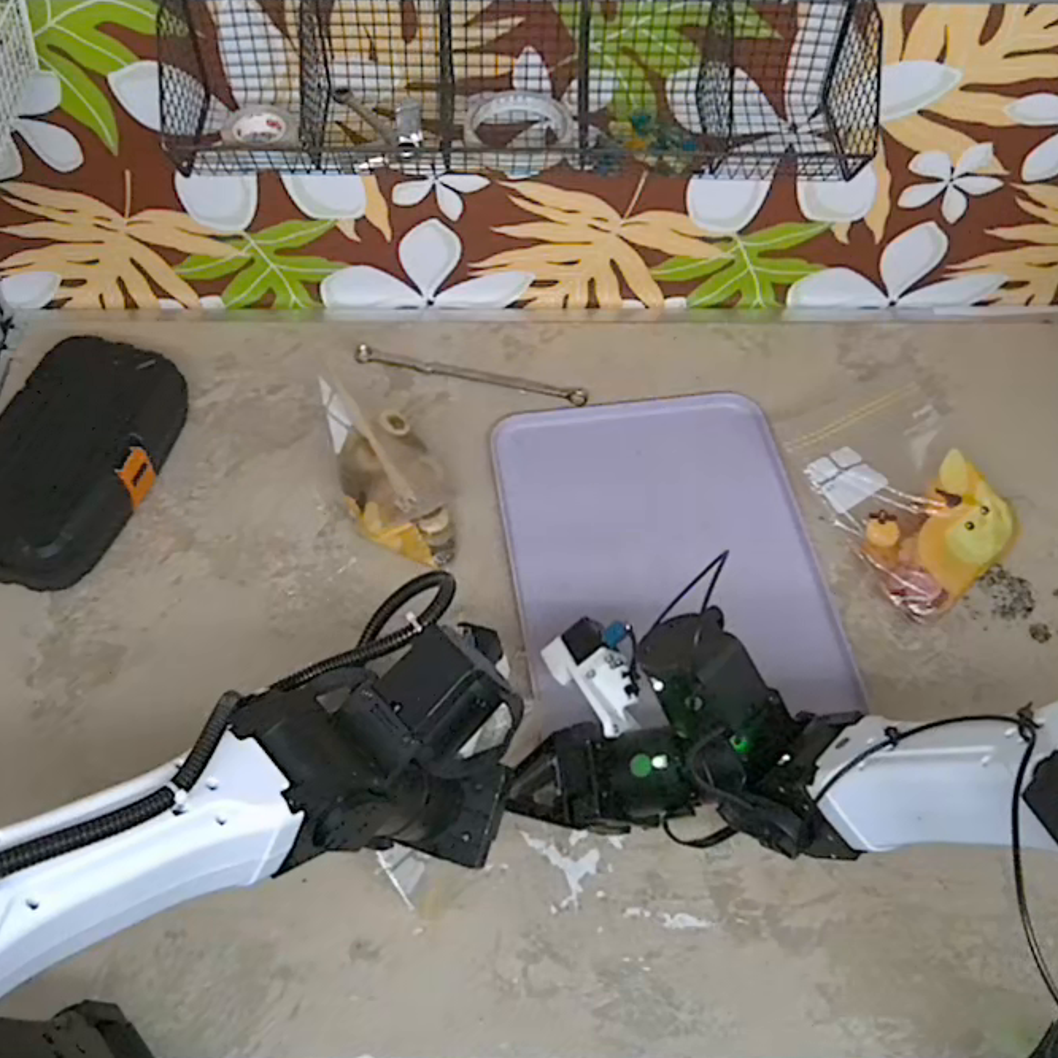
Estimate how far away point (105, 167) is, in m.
1.120
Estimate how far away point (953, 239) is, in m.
1.198
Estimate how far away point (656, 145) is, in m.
0.983
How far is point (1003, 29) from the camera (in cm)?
101.6
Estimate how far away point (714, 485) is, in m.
1.093
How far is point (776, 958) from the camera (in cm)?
83.5
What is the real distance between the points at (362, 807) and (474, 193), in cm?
70.9
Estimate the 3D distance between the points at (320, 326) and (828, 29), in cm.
58.7
